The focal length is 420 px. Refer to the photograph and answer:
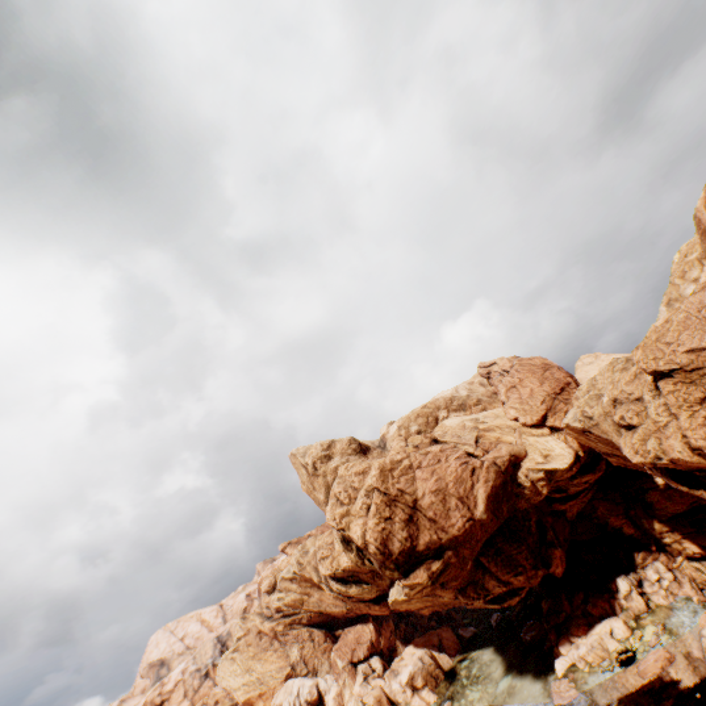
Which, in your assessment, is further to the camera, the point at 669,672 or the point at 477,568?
the point at 477,568

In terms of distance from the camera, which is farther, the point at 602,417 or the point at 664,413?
the point at 602,417

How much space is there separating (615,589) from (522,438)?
77.1 ft

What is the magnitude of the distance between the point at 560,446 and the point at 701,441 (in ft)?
89.0

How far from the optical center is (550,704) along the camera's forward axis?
48669 millimetres

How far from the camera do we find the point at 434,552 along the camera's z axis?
49294 mm

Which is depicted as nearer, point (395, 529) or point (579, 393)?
point (579, 393)

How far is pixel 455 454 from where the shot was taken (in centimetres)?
5314

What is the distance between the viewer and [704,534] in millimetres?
54383

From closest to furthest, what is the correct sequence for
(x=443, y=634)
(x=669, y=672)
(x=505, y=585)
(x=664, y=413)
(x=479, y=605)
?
(x=664, y=413) → (x=669, y=672) → (x=505, y=585) → (x=479, y=605) → (x=443, y=634)

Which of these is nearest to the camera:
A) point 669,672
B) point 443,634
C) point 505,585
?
point 669,672

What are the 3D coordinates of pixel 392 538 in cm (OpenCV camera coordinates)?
(478, 2213, 4922)

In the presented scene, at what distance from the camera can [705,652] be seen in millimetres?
29666

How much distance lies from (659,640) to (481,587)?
20327 millimetres

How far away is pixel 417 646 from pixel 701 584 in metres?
46.3

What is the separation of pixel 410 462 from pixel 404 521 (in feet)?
24.1

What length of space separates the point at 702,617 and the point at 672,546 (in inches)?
414

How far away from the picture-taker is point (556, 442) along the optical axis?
5515 centimetres

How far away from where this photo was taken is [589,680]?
158 ft

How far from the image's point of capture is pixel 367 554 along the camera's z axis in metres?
53.5

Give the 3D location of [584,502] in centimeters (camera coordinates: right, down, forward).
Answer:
(3397, 2210, 6032)

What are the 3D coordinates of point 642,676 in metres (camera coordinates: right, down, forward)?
(30.79, 34.45, 43.17)

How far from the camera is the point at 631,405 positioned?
35402 millimetres
